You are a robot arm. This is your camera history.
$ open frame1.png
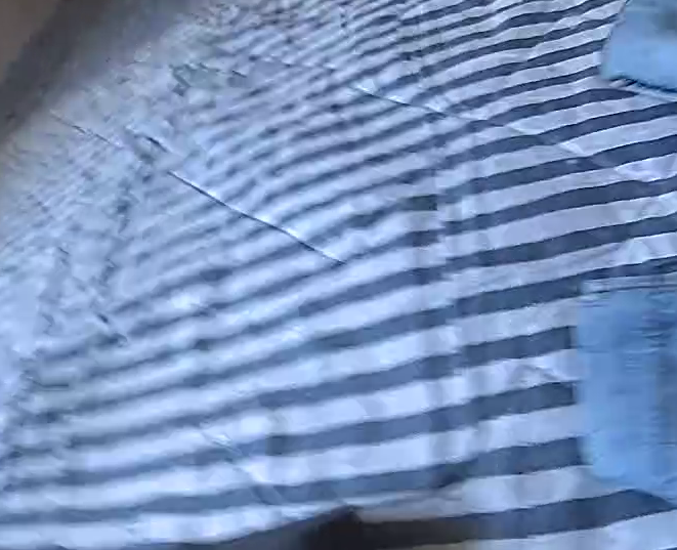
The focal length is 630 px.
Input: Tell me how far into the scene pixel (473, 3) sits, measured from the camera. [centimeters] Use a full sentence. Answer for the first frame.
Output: The distance between the camera and pixel (473, 3) comes out to 37 cm.
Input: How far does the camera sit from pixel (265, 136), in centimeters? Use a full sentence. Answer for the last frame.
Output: By my estimate, pixel (265, 136) is 38 cm from the camera.
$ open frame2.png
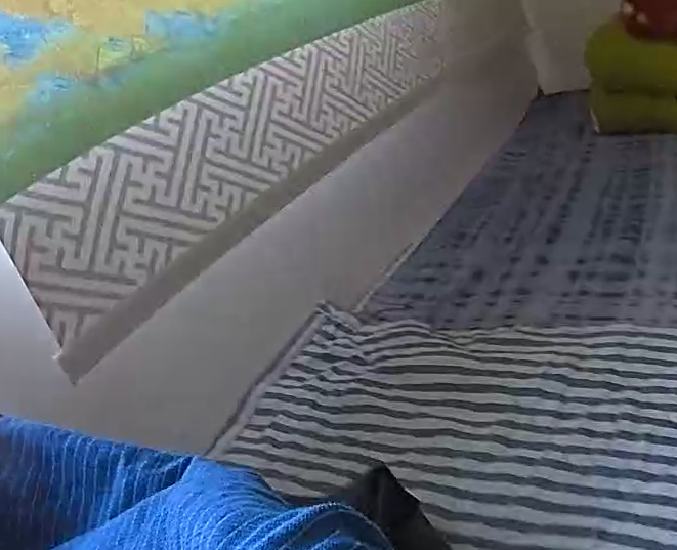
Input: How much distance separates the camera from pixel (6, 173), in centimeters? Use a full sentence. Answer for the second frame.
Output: The distance from the camera to pixel (6, 173) is 41 cm.
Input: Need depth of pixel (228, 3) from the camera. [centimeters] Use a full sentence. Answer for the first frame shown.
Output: The distance between the camera and pixel (228, 3) comes out to 59 cm.
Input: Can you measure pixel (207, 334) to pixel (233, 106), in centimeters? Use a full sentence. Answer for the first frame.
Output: A straight line from pixel (207, 334) to pixel (233, 106) would be 19 cm long.
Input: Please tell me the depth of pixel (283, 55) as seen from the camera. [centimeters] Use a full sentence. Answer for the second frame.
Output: The range from the camera to pixel (283, 55) is 67 cm.
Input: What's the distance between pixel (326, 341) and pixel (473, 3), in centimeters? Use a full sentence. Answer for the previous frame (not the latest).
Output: The estimated distance from pixel (473, 3) to pixel (326, 341) is 25 cm.
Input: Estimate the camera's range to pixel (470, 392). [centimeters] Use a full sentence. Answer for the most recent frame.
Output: The depth of pixel (470, 392) is 58 cm.
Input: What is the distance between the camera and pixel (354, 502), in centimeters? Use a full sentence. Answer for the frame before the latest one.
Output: The distance between the camera and pixel (354, 502) comes out to 21 cm.
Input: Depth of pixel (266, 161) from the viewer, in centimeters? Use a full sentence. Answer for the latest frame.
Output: From the lens, pixel (266, 161) is about 64 cm away.
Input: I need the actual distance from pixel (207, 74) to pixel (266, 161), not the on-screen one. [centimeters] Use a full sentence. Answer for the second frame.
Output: A string stretched from pixel (207, 74) to pixel (266, 161) would measure 11 cm.
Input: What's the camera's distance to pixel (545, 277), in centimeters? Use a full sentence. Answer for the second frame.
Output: The picture puts pixel (545, 277) at a depth of 73 cm.
